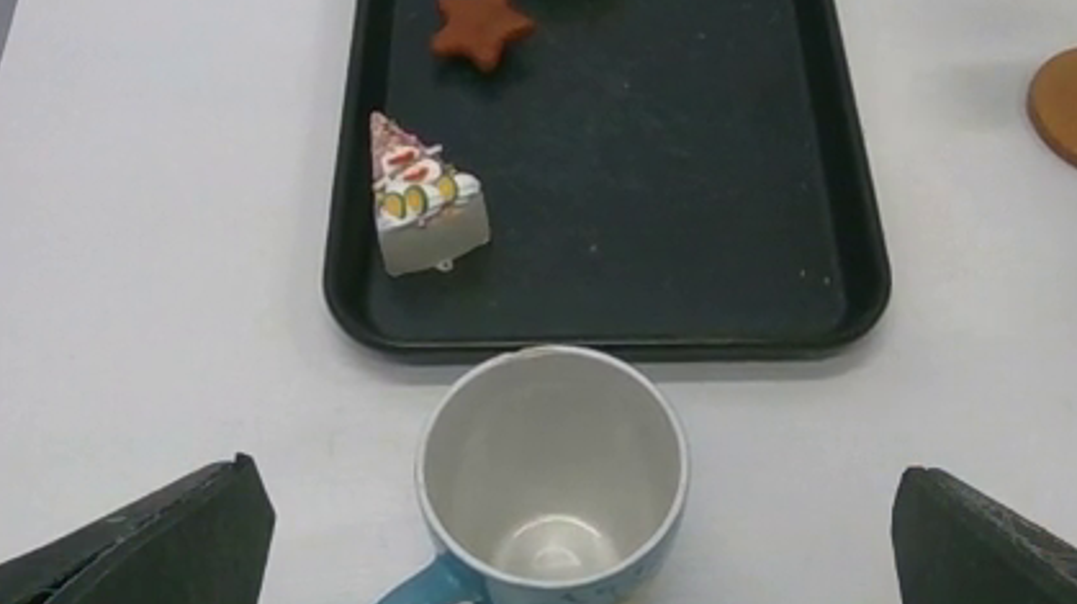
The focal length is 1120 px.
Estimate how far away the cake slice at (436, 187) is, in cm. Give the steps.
Actual size: about 4.4 cm
Edges: (375, 195), (479, 183)
Size in the image = sqrt((479 - 375)^2 + (195 - 183)^2) = 105 px
Distance = focal length * actual size / size in the image = 1120 * 4.4 / 105 = 46.9 cm
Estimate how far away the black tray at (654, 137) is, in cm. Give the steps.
Actual size: about 24.1 cm
Edges: (348, 97), (852, 97)
Size in the image = 852 - 348 = 504 px
Distance = focal length * actual size / size in the image = 1120 * 24.1 / 504 = 53.6 cm
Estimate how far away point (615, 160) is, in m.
0.532
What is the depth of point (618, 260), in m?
0.501
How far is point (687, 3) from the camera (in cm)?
59.1
